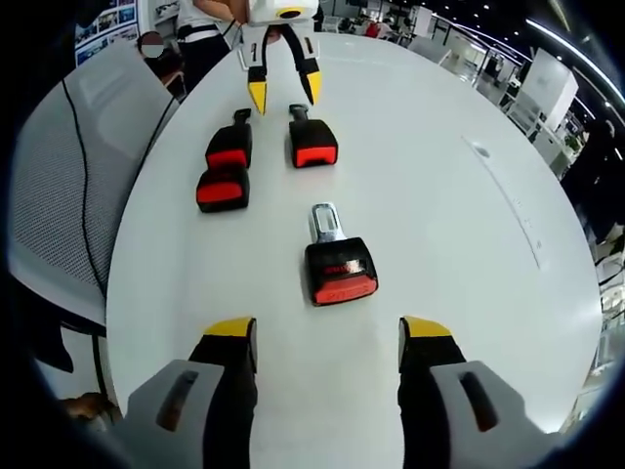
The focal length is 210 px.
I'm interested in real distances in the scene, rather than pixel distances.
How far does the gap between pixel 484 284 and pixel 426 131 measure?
28.3cm

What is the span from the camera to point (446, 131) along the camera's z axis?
329 mm

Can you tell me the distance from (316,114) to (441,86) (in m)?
0.584

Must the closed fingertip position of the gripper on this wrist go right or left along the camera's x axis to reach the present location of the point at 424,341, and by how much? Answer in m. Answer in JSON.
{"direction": "right", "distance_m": 0.045}

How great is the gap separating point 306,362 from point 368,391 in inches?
2.21

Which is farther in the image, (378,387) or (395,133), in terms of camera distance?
(395,133)

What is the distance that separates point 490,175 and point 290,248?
0.390 m

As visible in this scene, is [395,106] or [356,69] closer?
[395,106]

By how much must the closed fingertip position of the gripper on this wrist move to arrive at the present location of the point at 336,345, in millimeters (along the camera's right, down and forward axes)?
(10, 24, 18)

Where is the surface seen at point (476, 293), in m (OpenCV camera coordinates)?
(0.171, 0.065, 0.169)

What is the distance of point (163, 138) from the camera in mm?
265

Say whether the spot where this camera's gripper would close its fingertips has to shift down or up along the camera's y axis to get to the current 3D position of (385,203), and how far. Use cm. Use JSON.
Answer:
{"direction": "up", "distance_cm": 9.5}

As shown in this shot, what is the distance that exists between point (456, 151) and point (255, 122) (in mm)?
353

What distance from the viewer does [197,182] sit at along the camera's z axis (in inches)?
8.47

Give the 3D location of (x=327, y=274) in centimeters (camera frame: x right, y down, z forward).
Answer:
(0.7, 2.9, 14.7)

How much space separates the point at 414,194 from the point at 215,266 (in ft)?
0.752

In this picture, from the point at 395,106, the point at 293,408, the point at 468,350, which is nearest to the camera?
the point at 293,408

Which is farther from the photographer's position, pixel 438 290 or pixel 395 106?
pixel 395 106

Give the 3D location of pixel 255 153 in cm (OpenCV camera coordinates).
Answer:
(-7.9, -10.2, 24.2)

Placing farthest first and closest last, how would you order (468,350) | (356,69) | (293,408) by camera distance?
(356,69) → (468,350) → (293,408)

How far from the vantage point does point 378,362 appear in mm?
137

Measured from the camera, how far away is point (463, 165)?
0.279 m

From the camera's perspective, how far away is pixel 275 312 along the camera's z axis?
0.154 metres

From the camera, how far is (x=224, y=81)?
1.268 feet

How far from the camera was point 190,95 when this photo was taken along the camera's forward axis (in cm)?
35.3

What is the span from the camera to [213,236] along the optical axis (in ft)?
0.596

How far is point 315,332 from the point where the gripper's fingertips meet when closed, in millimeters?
27
